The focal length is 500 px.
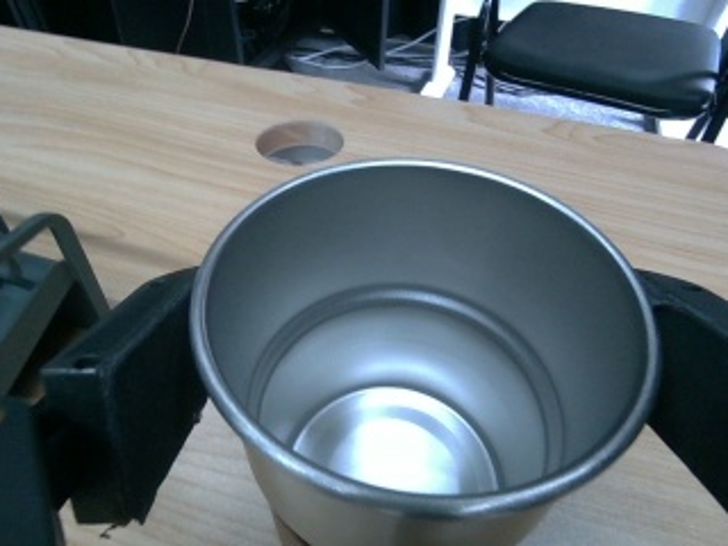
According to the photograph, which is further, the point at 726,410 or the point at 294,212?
the point at 294,212

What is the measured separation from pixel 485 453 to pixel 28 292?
0.134m

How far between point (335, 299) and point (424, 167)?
37 millimetres

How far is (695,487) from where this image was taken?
14.5 centimetres

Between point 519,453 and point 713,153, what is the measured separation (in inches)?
10.49

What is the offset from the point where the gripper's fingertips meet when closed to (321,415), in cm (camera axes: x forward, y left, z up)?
(1.7, 2.0, -3.1)

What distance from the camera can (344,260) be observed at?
11.2cm

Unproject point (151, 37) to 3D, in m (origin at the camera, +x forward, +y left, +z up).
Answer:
(1.395, 0.605, 0.670)

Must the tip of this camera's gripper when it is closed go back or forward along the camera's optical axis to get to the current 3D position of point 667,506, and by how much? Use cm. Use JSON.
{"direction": "forward", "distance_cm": 2.8}

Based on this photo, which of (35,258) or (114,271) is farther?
(114,271)

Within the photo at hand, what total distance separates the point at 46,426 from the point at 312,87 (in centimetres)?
31.0

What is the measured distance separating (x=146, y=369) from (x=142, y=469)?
0.044 feet

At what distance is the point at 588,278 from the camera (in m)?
0.090

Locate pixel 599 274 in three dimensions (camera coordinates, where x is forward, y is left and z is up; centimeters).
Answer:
(8.8, -4.2, 0.0)

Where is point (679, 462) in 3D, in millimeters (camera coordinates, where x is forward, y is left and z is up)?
(150, -96, -58)

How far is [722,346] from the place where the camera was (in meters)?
0.066

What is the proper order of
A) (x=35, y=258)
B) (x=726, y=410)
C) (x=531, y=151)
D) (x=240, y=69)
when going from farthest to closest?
(x=240, y=69) → (x=531, y=151) → (x=35, y=258) → (x=726, y=410)

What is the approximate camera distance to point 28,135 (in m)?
0.280

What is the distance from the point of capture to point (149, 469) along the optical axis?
6.8cm

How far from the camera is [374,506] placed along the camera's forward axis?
55 mm

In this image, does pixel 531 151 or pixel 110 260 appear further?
pixel 531 151

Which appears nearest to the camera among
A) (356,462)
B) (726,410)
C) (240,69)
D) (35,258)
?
(726,410)

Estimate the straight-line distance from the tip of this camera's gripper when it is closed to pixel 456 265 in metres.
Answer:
0.015

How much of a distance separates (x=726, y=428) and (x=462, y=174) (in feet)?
0.199

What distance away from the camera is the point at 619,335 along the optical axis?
8.3cm

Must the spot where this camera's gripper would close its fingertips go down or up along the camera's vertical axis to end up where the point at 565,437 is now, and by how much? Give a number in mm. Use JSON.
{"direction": "down", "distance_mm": 24}

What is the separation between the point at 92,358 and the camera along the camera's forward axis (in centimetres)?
6.1
